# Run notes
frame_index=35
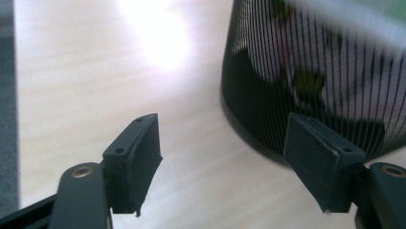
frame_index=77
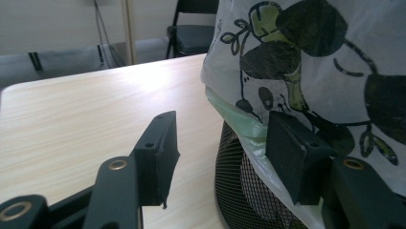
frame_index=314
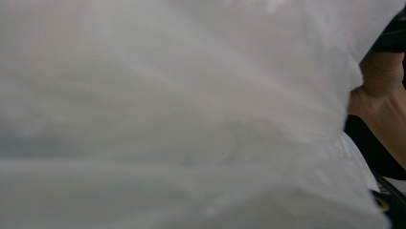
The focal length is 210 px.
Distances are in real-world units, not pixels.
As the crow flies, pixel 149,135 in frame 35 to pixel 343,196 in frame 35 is 7.5 cm.
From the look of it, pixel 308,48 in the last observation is 7.9 cm from the camera.
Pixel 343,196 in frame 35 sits 7.0 cm from the camera.
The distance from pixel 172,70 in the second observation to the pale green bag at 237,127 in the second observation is 37.3 cm.
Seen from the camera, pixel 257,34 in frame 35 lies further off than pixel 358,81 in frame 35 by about 2.8 cm.
